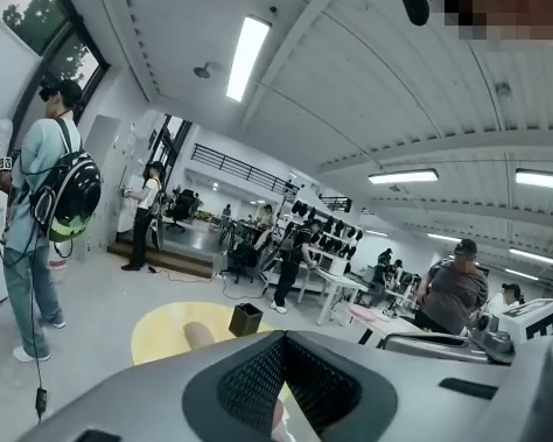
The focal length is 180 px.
Input: Estimate depth: the case at (197, 332). Measure in m.
Output: 0.5
Input: Compute the depth of the box at (246, 318) in camera coordinates. Measure in m.
Output: 0.6
Input: Guess how far the yellow tabletop at (155, 341) is from the lens. Measure in m.
Output: 0.4
Input: the camera and the spot at (331, 271) more than 6m apart? (Y/N)
Output: N.
Input: What's the camera's distance to the spot at (326, 144), in m?
Output: 3.0
Input: how far past the spot at (391, 314) is the spot at (301, 140), depth-wise
Measure in m.
Output: 1.9
